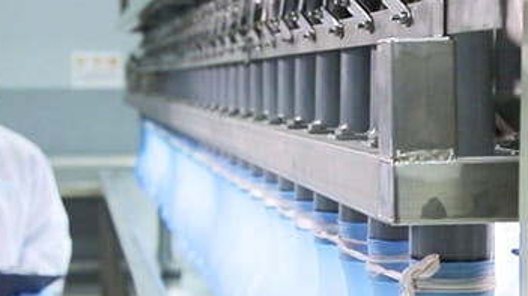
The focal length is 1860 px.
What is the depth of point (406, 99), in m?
2.291
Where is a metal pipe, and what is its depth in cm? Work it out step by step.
Position in the image: (354, 93)
Opposite edges: (352, 138), (357, 48)
Span in pixels = sqrt((357 - 352)^2 + (138 - 48)^2) = 90 px
Actual span: about 13.2 cm
Depth = focal length * actual span / span in pixels = 1860 * 13.2 / 90 = 272.8 cm
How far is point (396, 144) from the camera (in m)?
2.293
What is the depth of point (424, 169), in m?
2.278
